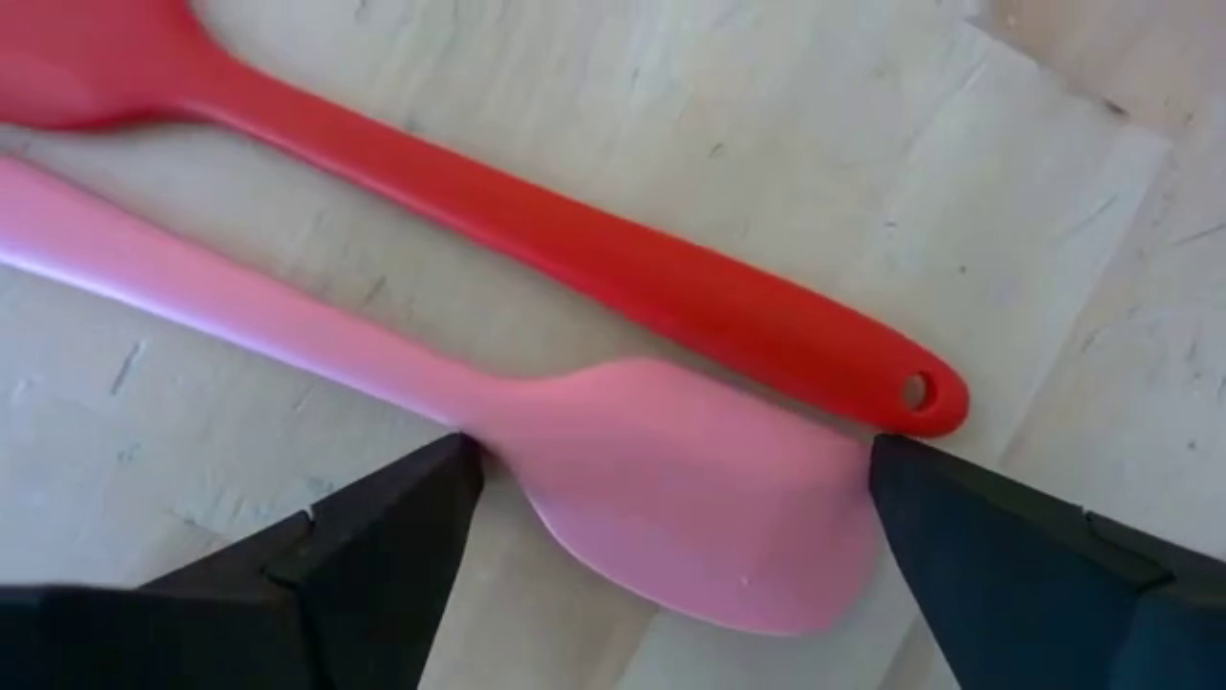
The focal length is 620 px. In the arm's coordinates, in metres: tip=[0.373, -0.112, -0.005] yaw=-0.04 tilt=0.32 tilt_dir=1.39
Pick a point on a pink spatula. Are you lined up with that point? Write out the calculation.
Pink spatula: at (692, 487)
Spot straight below the gripper: (675, 459)
Error right in the picture ≈ 0.000 m
Error up in the picture ≈ 0.000 m
Picture right, in the arm's axes = (cos(yaw), sin(yaw)) = (cos(-0.04), sin(-0.04)) = (0.999, -0.040)
Picture up, in the arm's axes = (-sin(yaw), cos(yaw)) = (0.040, 0.999)
Move = error right × picture right + error up × picture up = 0.000 × (0.999, -0.040) + 0.000 × (0.040, 0.999) = (0.000, 0.000) m
Target = tip + move = (0.373, -0.112) + (0.000, 0.000) = (0.373, -0.112) m
Distance to move = √(0.000² + 0.000²) = 0.000 m
Lined up (within 0.02 m)? 0.000 < 0.02, so yes
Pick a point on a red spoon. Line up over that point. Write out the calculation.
Red spoon: at (573, 250)
Spot straight below the gripper: (675, 459)
Error right in the picture ≈ -0.016 m
Error up in the picture ≈ 0.034 m
Picture right, in the arm's axes = (cos(yaw), sin(yaw)) = (cos(-0.04), sin(-0.04)) = (0.999, -0.040)
Picture up, in the arm's axes = (-sin(yaw), cos(yaw)) = (0.040, 0.999)
Move = error right × picture right + error up × picture up = -0.016 × (0.999, -0.040) + 0.034 × (0.040, 0.999) = (-0.015, 0.035) m
Target = tip + move = (0.373, -0.112) + (-0.015, 0.035) = (0.358, -0.077) m
Distance to move = √((-0.015)² + 0.035²) = 0.038 m
Already lined up (within 0.02 m)? 0.038 ≥ 0.02, so no
